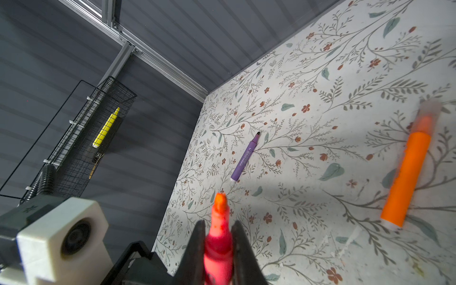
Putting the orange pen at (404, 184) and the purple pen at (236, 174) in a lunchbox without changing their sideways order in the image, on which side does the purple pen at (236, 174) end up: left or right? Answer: Left
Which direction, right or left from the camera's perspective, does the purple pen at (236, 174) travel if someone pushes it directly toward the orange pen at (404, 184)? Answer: Right
